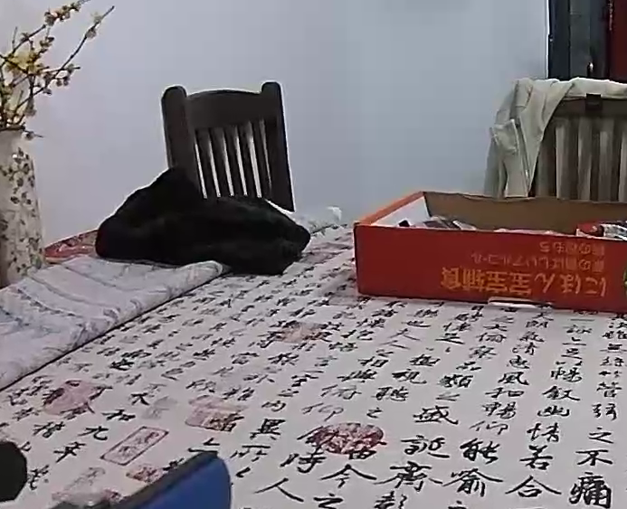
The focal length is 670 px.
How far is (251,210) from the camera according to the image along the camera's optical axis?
86.4 cm

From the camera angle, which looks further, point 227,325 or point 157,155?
point 157,155

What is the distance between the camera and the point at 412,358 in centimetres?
48.9

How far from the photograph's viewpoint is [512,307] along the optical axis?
57.7 cm

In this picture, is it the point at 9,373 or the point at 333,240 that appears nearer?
the point at 9,373

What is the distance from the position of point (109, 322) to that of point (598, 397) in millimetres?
416

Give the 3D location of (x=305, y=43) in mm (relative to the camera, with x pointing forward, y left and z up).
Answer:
(1695, 36, 545)

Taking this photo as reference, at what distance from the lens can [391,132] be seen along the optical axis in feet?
6.99

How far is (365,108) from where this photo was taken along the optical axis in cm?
210.1

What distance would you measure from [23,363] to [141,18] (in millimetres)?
805

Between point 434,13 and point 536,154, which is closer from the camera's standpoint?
point 536,154

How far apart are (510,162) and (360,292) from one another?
103.6 cm

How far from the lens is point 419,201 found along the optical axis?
2.644ft

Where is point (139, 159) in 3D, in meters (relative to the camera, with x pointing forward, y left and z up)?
(1.162, 0.312, 0.168)

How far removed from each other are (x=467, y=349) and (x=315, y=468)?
0.19 m

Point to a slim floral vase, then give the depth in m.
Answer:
[14,202], 0.753 m

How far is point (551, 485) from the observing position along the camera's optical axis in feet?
1.01

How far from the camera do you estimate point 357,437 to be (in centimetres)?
37.8
